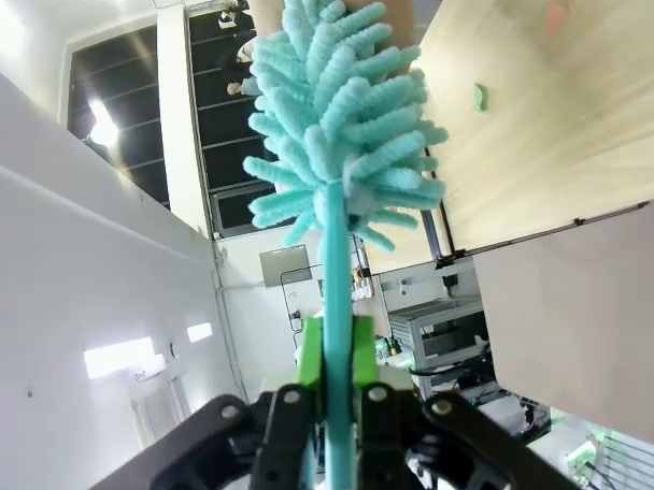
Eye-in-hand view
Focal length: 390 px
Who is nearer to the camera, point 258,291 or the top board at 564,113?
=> That's the top board at 564,113.
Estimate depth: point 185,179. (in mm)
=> Its depth is about 5494 millimetres.
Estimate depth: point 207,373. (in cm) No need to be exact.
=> 431 centimetres from the camera.
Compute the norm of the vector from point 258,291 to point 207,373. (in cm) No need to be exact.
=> Approximately 213 centimetres.
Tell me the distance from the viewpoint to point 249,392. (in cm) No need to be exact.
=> Somewhere near 606 centimetres.
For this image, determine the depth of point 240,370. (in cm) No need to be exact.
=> That's 607 centimetres.
